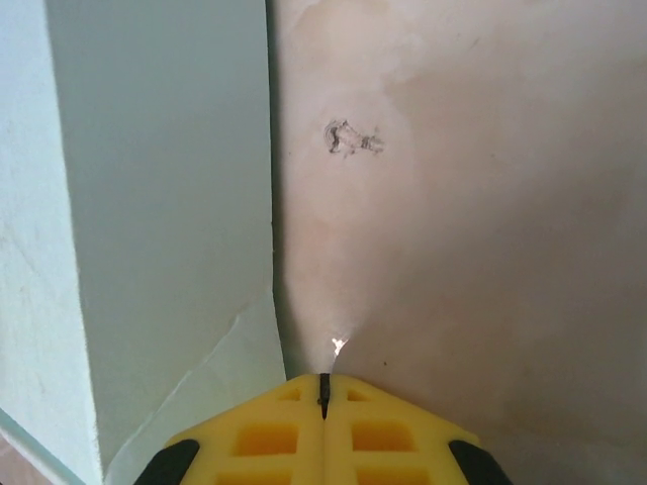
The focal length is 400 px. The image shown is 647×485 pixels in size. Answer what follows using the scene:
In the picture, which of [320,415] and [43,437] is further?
[43,437]

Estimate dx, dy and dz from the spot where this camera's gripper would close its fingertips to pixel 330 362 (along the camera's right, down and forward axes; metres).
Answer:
(0.001, -0.008, 0.001)

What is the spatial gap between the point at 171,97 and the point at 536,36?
64 millimetres

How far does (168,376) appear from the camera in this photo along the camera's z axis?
8.3cm

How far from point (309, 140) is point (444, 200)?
3.3 cm

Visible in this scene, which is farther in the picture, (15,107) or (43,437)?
(43,437)

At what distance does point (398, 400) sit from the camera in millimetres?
76

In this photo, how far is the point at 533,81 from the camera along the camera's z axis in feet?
0.205

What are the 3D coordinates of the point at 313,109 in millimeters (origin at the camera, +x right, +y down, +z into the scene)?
(-2, -30, 86)

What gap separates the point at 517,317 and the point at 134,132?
2.98 inches

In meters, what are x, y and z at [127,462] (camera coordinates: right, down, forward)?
(-0.040, 0.044, 0.080)

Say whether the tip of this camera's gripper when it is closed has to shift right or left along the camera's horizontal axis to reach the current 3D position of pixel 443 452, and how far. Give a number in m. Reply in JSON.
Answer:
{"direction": "right", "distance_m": 0.017}

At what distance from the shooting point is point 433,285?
0.077 metres

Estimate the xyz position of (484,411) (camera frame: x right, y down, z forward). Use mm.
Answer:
(31, 31, 75)

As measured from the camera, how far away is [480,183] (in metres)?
0.070

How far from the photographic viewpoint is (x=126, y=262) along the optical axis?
2.90 inches

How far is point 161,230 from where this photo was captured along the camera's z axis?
77 millimetres

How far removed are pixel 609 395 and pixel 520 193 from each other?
36 millimetres

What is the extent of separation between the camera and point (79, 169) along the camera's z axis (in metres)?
0.067

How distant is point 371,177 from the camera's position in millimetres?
81

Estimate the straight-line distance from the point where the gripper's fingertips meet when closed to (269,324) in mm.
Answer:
22

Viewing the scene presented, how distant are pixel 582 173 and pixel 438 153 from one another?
2.3cm

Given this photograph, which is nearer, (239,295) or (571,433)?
(571,433)
